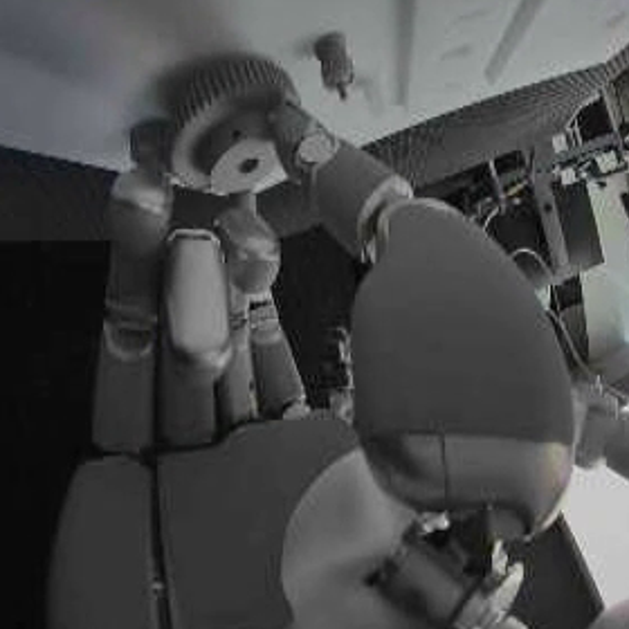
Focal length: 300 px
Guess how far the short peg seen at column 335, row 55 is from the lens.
Approximately 9.7 cm
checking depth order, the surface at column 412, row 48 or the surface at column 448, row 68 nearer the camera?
The surface at column 412, row 48
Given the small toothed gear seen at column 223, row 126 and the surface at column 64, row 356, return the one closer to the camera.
The small toothed gear seen at column 223, row 126
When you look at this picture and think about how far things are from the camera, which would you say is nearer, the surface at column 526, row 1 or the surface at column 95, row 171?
The surface at column 526, row 1
